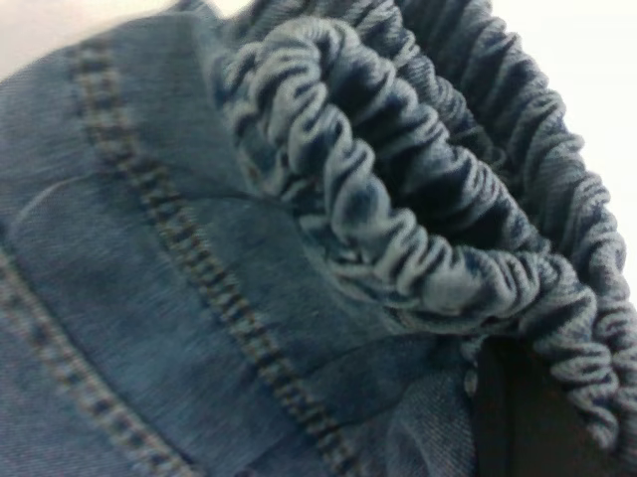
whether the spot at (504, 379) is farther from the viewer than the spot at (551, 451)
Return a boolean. True
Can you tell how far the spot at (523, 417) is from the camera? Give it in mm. Depth: 95mm.
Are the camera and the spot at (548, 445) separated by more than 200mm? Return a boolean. False
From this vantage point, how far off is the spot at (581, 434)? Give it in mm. The depth is 91mm.
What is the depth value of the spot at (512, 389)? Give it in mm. Maybe 104mm.
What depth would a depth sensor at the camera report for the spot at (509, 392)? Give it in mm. I'd say 104mm.
